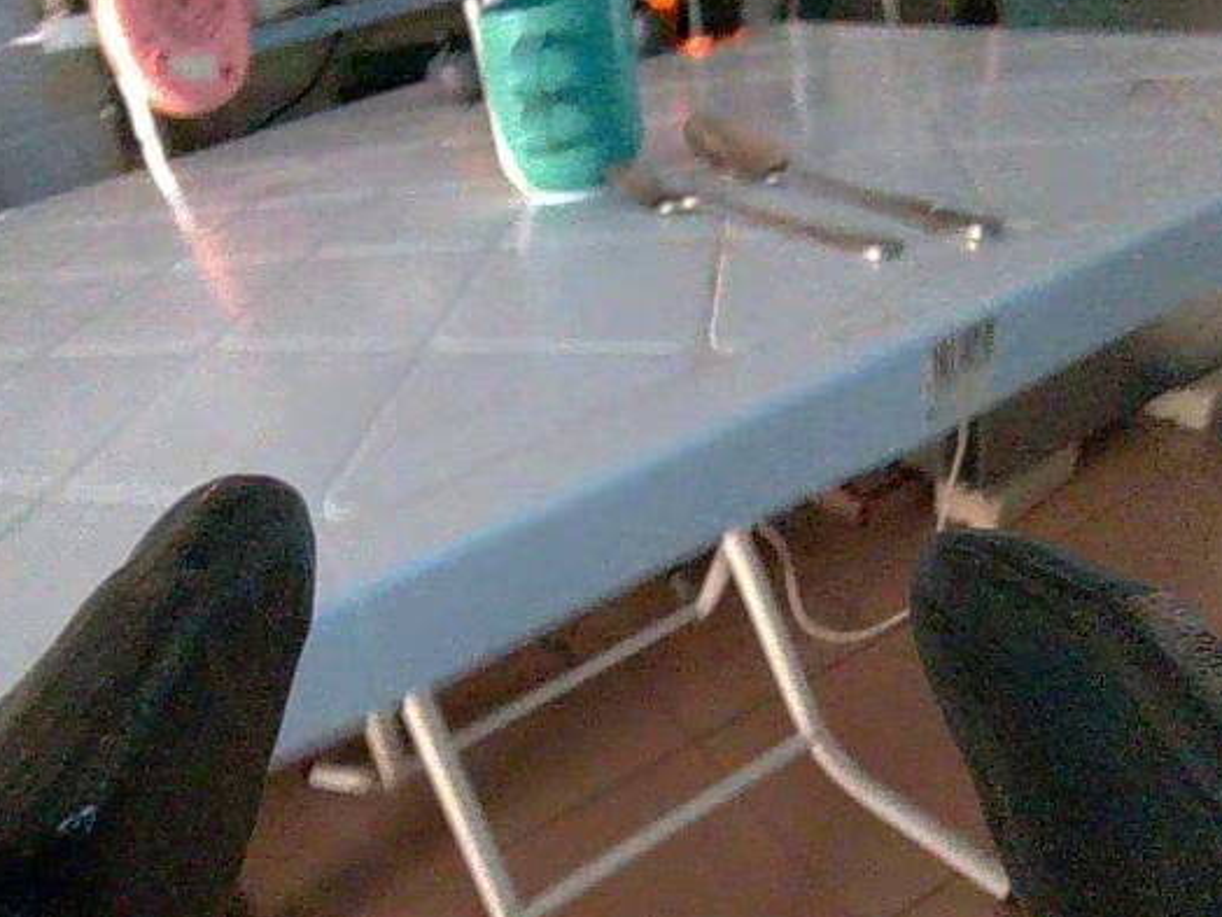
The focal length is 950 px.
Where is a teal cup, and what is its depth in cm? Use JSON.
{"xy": [563, 82], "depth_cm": 45.0}
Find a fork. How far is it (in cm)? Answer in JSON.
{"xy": [745, 211], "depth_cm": 42.1}
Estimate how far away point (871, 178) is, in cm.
43.6
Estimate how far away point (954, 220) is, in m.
0.369
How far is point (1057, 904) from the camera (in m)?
0.077
